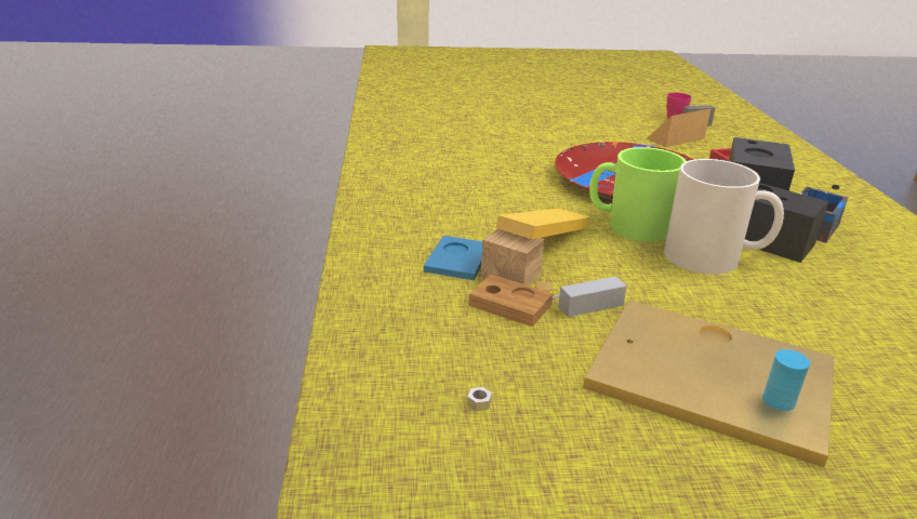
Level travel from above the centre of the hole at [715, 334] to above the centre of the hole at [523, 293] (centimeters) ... 20.1
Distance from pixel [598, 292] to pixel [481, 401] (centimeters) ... 20.9
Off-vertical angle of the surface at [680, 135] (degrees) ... 0
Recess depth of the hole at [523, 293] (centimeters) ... 0.4
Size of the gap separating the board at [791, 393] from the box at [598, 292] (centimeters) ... 0.7
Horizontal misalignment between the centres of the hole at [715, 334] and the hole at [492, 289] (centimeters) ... 23.4
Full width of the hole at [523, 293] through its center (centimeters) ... 2.5
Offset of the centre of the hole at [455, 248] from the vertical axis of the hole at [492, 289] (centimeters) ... 11.2
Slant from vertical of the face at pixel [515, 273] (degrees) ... 0
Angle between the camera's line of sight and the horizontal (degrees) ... 29
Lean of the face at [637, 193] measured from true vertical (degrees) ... 2
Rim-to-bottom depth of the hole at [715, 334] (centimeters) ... 0.6
